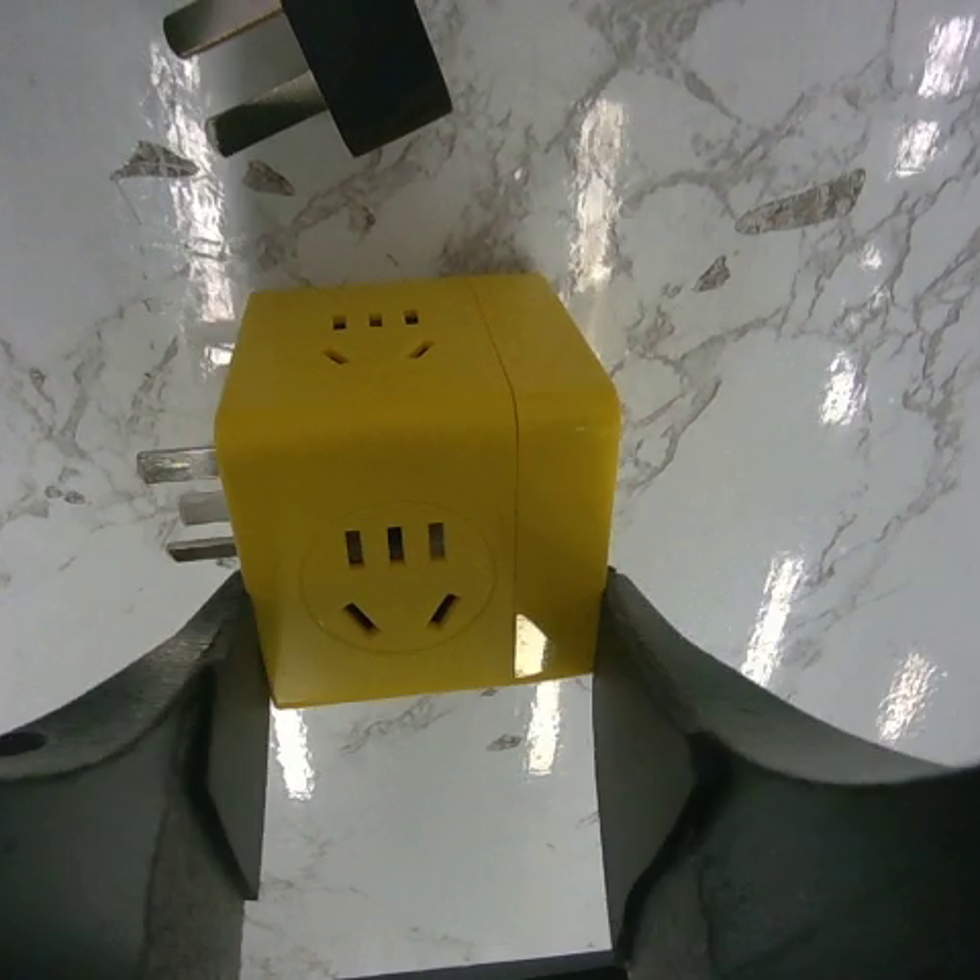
0.1 meters: is the yellow block at (417, 433) wider than that? Write 1 for yes and 0 for no. 0
What depth does the camera see the yellow block at (417, 433) at? 0.114 meters
